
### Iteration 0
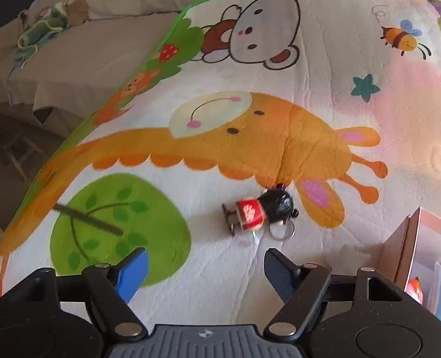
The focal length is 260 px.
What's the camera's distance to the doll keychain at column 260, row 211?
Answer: Looks like 22.8 cm.
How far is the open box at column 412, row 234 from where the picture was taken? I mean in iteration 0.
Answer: 15.7 cm or so.
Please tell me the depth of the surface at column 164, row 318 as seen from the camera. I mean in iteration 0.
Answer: 19.3 cm or so.

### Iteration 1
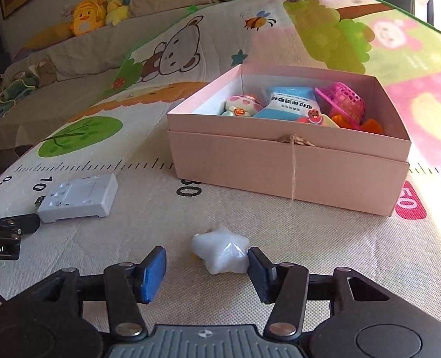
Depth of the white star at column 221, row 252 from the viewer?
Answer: Roughly 14.0 cm.
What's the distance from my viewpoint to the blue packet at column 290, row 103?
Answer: 27.6 cm or so.
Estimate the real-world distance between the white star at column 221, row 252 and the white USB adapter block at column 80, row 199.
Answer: ~15.3 cm
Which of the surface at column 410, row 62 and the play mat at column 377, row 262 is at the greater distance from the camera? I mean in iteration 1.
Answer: That's the surface at column 410, row 62.

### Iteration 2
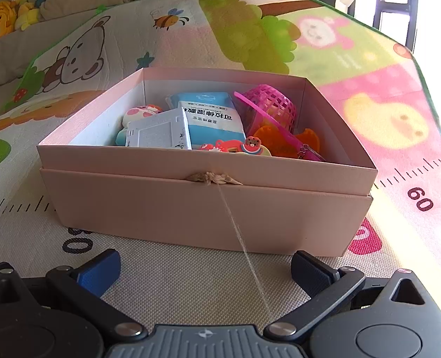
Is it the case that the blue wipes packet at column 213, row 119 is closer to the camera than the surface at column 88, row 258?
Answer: No.
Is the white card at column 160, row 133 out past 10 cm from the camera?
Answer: Yes.
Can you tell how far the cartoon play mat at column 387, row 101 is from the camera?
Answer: It's 32.2 cm away.
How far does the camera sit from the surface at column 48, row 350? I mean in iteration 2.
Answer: I'd estimate 3.9 cm.
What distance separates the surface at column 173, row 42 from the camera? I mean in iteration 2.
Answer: Maybe 46.8 cm.
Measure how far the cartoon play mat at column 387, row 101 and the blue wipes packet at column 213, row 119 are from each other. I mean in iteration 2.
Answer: approx 28.4 cm
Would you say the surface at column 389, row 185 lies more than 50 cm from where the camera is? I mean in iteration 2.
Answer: No.
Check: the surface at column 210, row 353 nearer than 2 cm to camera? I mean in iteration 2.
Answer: No.
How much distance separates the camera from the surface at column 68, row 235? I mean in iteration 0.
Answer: It's about 24.8 cm away.
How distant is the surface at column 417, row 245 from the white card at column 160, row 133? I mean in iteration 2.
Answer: Around 22.7 cm.
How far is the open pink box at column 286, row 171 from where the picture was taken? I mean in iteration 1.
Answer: That's 20.1 cm.
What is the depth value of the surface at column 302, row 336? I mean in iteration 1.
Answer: Estimated at 5.4 cm.
